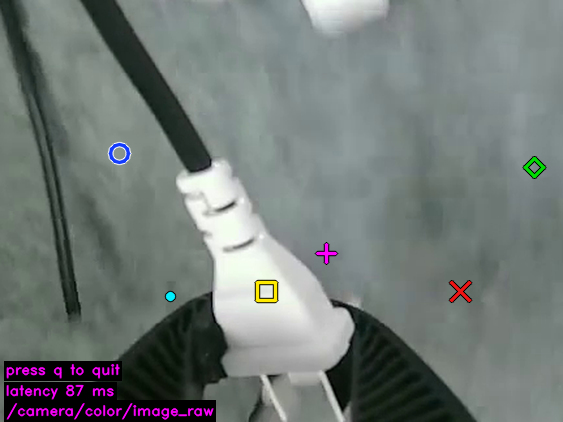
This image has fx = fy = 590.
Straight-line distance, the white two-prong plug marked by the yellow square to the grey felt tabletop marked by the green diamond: 6 inches.
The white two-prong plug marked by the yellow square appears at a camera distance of 4 inches.
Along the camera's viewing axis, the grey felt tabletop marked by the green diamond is 8 inches out.
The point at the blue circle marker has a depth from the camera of 8 inches.
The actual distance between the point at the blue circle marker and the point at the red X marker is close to 6 inches.
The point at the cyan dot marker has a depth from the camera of 9 inches.
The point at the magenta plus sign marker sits 9 inches from the camera.
